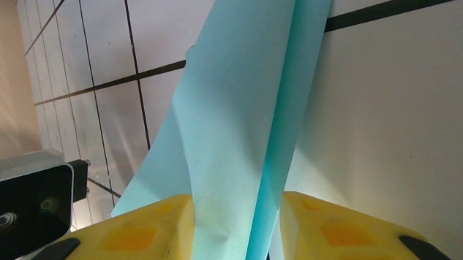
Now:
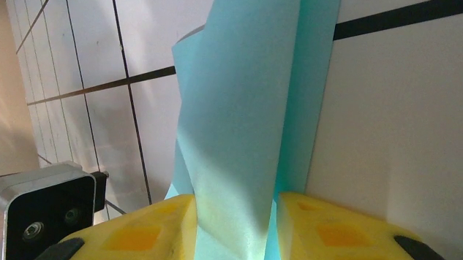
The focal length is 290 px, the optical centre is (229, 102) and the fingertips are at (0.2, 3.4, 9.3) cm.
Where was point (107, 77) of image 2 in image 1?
[117, 74]
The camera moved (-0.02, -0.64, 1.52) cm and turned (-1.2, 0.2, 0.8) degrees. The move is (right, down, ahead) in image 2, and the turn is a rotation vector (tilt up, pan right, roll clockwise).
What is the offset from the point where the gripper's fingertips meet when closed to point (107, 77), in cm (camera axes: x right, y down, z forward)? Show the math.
Match in image 1: (117, 74)
Lens distortion: small
With the camera's turn undone = (117, 74) rotated by (1.2, -0.2, -0.8) degrees = (115, 69)
Shift in x = 115 - 107 = 8 px, too small to triangulate
Depth by eye ≈ 20.2 cm
Right of the camera = (x - centre x) * depth / focal length = (107 - 229) * 20.2 / 290 = -8.5 cm
Down from the camera = (y - centre y) * depth / focal length = (77 - 102) * 20.2 / 290 = -1.7 cm
From the fingertips = (right, down, depth) - fingertips = (-8.5, -1.7, 20.2) - (0.2, 3.4, 9.3) = (-8.7, -5.1, 10.9) cm
Between the fingers? no
